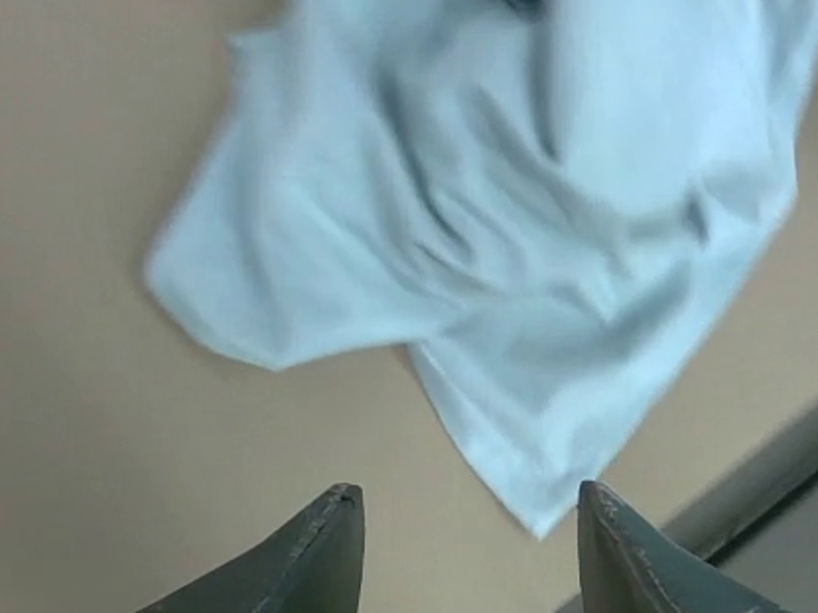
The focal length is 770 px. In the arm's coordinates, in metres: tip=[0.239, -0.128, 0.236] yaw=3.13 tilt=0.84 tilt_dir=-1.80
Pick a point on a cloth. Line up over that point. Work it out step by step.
Cloth: at (503, 150)
Where the gripper would land: (365, 418)
Error right in the image ≈ 0.049 m
Error up in the image ≈ 0.110 m
Image right, in the arm's axes = (cos(yaw), sin(yaw)) = (cos(3.13), sin(3.13)) = (-1.000, 0.012)
Image up, in the arm's axes = (-sin(yaw), cos(yaw)) = (-0.012, -1.000)
Move = error right × image right + error up × image up = 0.049 × (-1.000, 0.012) + 0.110 × (-0.012, -1.000) = (-0.050, -0.109) m
Goal = tip + move = (0.239, -0.128) + (-0.050, -0.109) = (0.189, -0.237) m
Length of the move = √((-0.050)² + (-0.109)²) = 0.120 m
Already lined up (within 0.02 m)? 0.120 ≥ 0.02, so no
